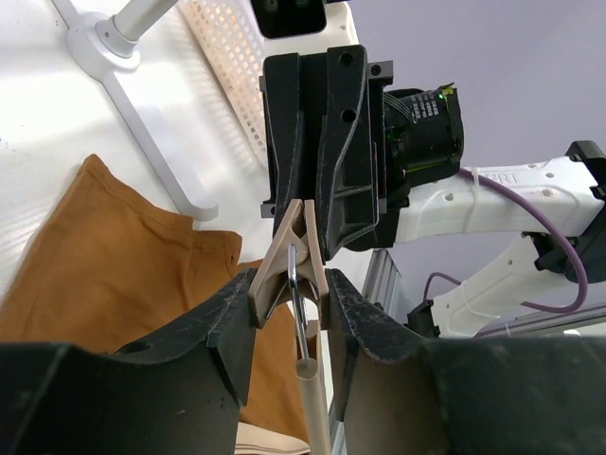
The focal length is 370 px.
Prompt: Work out whether the surface at (x=409, y=205) or the surface at (x=320, y=91) is the more distant one.
Response: Comparing the surface at (x=409, y=205) with the surface at (x=320, y=91), the object at greater depth is the surface at (x=409, y=205).

Prompt: What's the camera depth reading for the surface at (x=344, y=293)?
Response: In this image, the depth of the surface at (x=344, y=293) is roughly 4.3in.

Prompt: Between the surface at (x=501, y=172) and the wooden clip at (x=275, y=262), which is at greater depth?
Response: In this photo, of the surface at (x=501, y=172) and the wooden clip at (x=275, y=262), the more distant one is the surface at (x=501, y=172).

Prompt: How far does the camera sit from the surface at (x=558, y=256)?
Response: The distance from the camera to the surface at (x=558, y=256) comes out to 15.0in.

Prompt: What depth would a depth sensor at the camera report for the surface at (x=449, y=30)?
Response: Looking through the camera, the surface at (x=449, y=30) is about 26.0in away.

Prompt: Find the distance between the surface at (x=551, y=175) and the camera.
Response: From the lens, the surface at (x=551, y=175) is about 13.2in away.

Prompt: I need the actual distance from the wooden clip at (x=275, y=262) to the surface at (x=501, y=172), not the on-screen one.
Response: The straight-line distance between the wooden clip at (x=275, y=262) and the surface at (x=501, y=172) is 11.5in.

